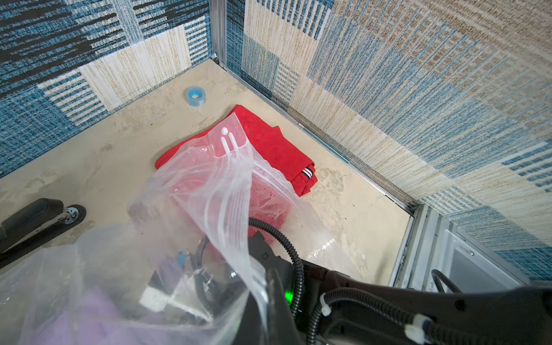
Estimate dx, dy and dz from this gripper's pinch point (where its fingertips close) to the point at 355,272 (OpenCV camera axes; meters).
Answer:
(0.180, 0.149, 0.298)

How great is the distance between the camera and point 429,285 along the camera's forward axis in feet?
1.36

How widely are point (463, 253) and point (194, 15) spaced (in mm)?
874

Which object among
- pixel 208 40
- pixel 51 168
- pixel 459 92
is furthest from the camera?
pixel 208 40

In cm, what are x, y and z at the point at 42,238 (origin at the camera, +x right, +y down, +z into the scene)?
(-38.3, 11.4, 32.7)

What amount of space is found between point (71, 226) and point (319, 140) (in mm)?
595

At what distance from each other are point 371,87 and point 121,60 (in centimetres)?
55.0

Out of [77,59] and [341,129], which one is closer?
[77,59]

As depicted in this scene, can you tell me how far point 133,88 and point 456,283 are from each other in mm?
874

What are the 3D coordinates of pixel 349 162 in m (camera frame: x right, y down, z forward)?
(0.247, -0.014, 0.577)

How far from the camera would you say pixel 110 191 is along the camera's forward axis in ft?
1.28

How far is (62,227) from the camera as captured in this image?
339mm

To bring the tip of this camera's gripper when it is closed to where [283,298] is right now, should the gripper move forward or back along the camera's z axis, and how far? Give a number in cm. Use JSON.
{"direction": "back", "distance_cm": 2.2}

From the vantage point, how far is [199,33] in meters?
0.55

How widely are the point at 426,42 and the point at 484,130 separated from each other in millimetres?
175

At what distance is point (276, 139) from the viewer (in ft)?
1.52

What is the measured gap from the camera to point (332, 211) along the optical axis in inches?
17.84

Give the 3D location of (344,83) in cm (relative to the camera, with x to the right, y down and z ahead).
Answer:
(17.9, -18.1, 44.5)

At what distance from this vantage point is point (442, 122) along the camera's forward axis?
0.36 meters

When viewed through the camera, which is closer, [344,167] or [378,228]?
[378,228]

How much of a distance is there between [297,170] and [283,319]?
36.6 centimetres

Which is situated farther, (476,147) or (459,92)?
(476,147)

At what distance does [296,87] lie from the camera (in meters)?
0.54

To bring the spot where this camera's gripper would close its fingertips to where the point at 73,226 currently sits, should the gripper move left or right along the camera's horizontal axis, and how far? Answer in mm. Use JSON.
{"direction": "left", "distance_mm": 352}

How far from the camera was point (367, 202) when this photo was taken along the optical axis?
1.572ft

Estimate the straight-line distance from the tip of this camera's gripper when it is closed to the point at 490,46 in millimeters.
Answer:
417

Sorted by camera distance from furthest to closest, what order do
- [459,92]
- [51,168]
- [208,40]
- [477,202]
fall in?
[208,40] > [477,202] > [51,168] > [459,92]
